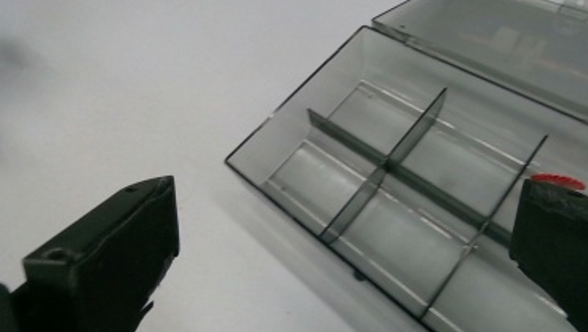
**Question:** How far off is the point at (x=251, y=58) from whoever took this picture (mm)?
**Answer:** It's roughly 282 millimeters from the lens.

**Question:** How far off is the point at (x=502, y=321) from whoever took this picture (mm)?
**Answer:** It's roughly 160 millimeters from the lens.

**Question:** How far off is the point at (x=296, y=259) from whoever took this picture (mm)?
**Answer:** It's roughly 198 millimeters from the lens.

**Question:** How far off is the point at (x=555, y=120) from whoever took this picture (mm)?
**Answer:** It's roughly 163 millimeters from the lens.

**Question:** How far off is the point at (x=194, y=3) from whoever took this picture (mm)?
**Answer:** It's roughly 337 millimeters from the lens.

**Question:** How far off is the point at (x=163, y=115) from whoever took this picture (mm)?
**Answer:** It's roughly 276 millimeters from the lens.

